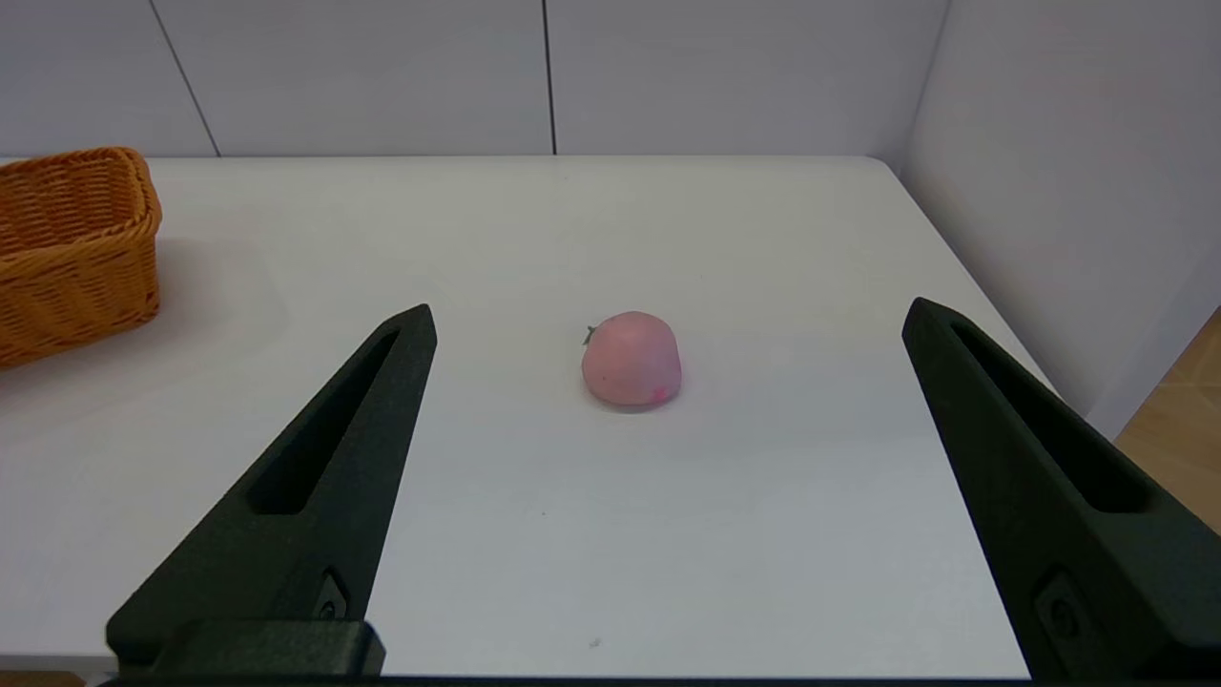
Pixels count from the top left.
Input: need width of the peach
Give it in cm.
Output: 5.7 centimeters
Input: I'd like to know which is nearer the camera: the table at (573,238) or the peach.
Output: The peach
